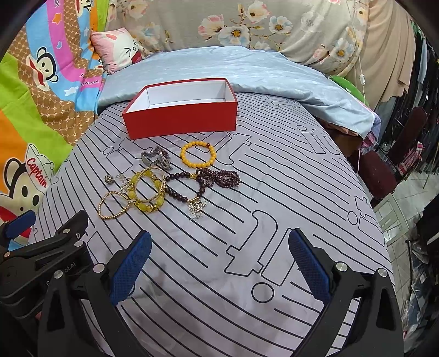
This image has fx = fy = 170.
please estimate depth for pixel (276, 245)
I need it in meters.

approximately 0.192 meters

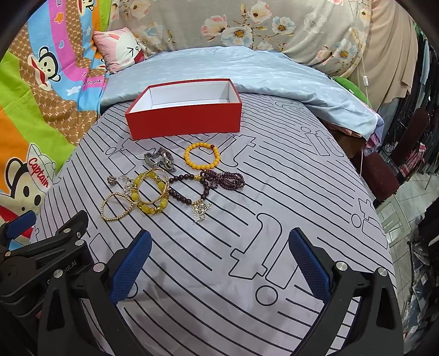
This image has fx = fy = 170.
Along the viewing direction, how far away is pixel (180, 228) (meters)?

approximately 0.206 meters

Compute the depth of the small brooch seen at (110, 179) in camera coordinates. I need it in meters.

approximately 0.244 meters

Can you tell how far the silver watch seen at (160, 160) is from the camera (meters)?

approximately 0.271 meters

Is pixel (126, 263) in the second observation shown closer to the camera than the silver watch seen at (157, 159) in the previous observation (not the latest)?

yes

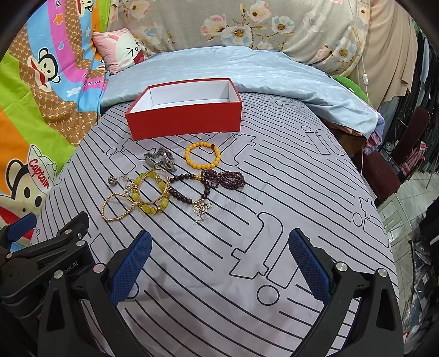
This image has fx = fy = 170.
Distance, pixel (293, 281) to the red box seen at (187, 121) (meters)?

approximately 0.310 meters

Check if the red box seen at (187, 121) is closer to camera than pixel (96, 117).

yes

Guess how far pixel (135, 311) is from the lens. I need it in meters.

approximately 0.134 meters

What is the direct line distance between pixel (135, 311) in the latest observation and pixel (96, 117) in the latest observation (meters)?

approximately 0.569 meters

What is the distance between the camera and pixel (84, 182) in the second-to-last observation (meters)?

approximately 0.247 meters

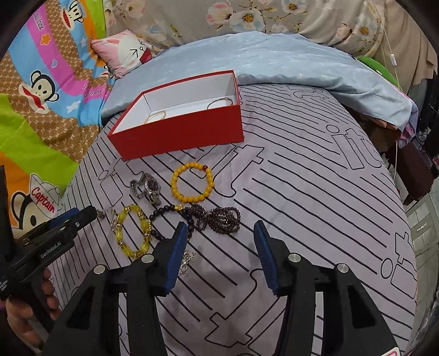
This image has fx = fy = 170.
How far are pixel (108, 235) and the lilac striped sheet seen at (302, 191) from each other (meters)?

approximately 0.274 meters

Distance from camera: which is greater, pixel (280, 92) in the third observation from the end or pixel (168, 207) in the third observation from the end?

pixel (280, 92) in the third observation from the end

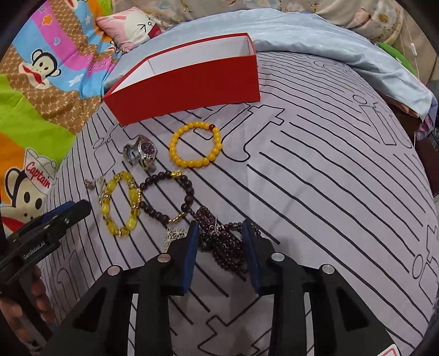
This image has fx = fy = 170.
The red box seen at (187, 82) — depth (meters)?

approximately 0.176 meters

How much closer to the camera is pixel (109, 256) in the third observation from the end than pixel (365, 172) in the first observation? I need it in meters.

0.501 meters

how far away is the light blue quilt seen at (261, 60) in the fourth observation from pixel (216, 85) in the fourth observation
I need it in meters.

approximately 0.236 meters

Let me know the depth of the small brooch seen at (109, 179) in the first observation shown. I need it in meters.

approximately 0.242 meters

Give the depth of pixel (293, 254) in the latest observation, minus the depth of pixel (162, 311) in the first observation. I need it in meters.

-0.029 meters

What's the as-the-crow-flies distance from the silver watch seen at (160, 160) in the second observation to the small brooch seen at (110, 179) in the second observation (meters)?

approximately 0.094 meters

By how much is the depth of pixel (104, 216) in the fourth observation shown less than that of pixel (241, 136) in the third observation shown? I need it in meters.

0.097 meters

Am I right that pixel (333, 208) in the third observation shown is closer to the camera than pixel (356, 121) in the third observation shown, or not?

yes

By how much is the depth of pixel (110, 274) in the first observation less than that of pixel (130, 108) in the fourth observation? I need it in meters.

0.245 meters

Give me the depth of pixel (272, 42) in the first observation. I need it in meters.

approximately 0.867 meters

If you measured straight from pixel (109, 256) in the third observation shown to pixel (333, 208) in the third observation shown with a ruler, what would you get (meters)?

approximately 0.328 meters

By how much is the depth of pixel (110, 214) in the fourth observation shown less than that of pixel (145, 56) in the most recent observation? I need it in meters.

0.160 meters

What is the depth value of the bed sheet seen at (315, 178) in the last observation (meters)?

approximately 0.133 meters

